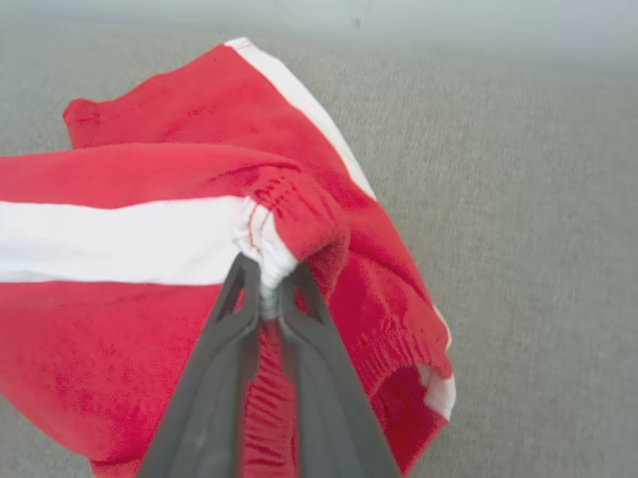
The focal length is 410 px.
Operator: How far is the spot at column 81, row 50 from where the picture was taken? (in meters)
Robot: Maybe 0.300 m.
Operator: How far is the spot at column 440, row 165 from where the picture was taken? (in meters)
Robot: Maybe 0.235 m.
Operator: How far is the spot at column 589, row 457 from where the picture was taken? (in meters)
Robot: Maybe 0.179 m.
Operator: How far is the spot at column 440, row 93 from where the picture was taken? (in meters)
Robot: Maybe 0.263 m.
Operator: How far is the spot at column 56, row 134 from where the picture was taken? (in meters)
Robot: Maybe 0.257 m.
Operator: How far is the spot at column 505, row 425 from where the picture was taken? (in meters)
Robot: Maybe 0.184 m.
